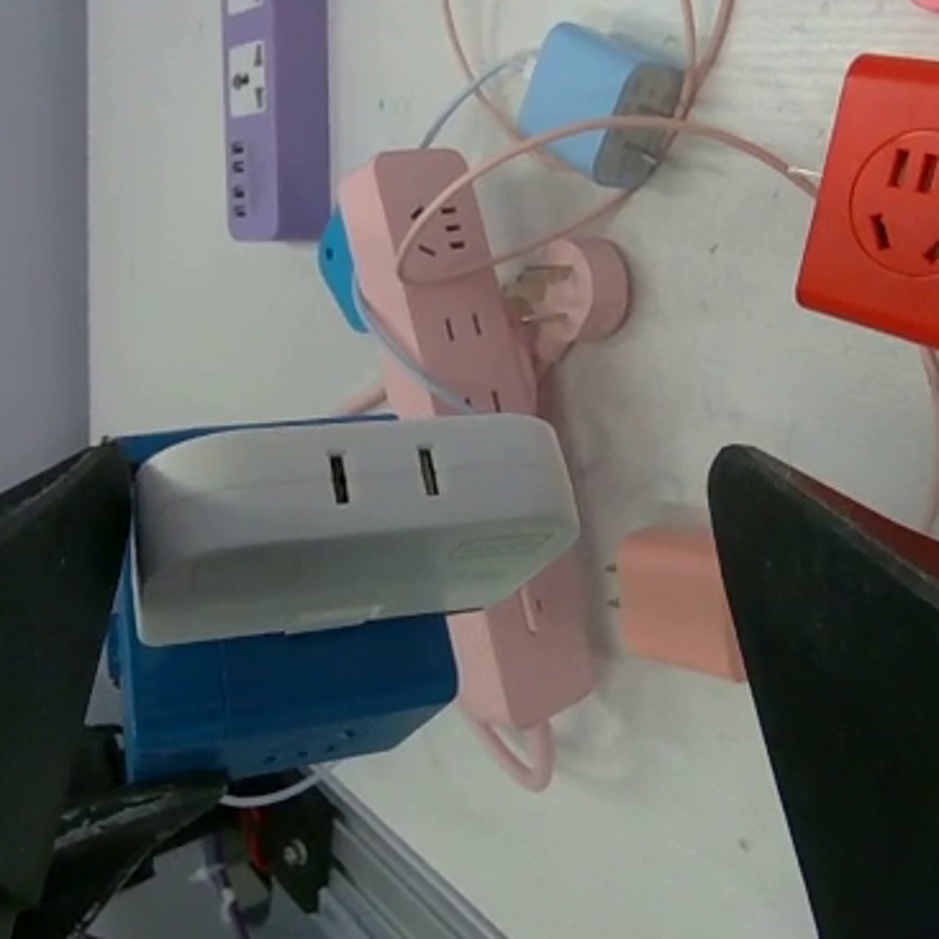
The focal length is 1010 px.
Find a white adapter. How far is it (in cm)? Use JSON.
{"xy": [309, 527], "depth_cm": 13.9}
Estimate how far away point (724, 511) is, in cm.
14.4
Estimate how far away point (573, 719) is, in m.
0.390
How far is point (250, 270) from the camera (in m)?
0.557
